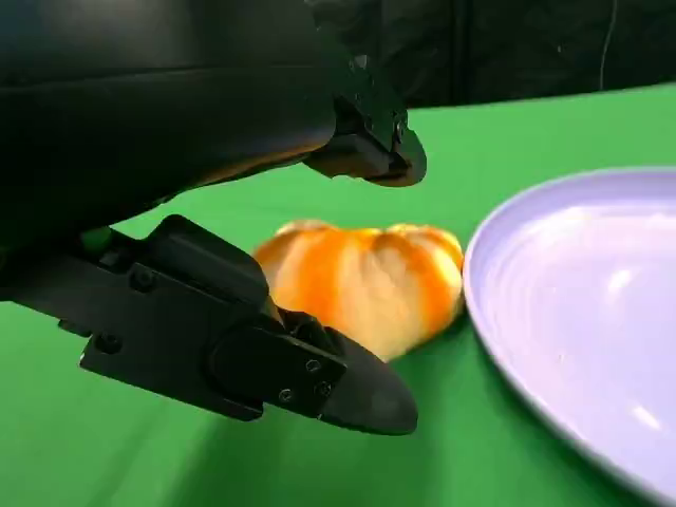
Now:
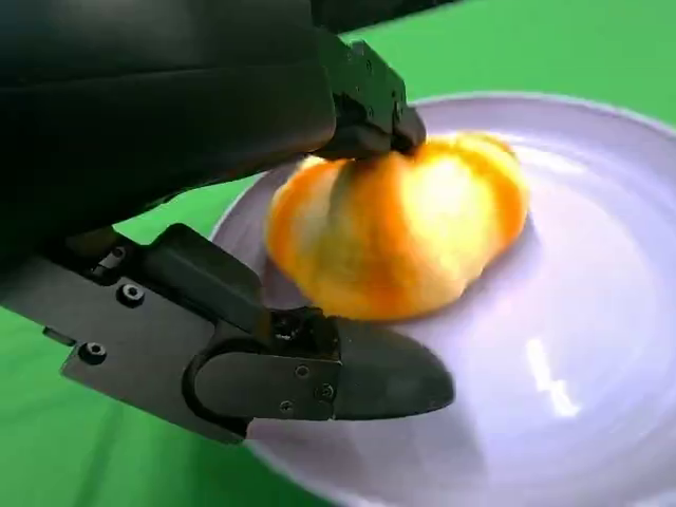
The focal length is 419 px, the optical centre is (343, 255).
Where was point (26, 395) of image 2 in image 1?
hidden
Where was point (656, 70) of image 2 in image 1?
out of view
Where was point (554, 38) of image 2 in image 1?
out of view
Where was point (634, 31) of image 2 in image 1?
out of view
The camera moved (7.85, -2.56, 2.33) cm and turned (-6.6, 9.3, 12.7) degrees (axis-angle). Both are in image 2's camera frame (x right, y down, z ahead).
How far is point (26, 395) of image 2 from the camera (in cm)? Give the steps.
In image 1: hidden, so can't triangulate
Depth ≈ 16.8 cm
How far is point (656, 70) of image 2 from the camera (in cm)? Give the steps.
In image 1: out of view, so can't triangulate
Depth ≈ 24.1 cm
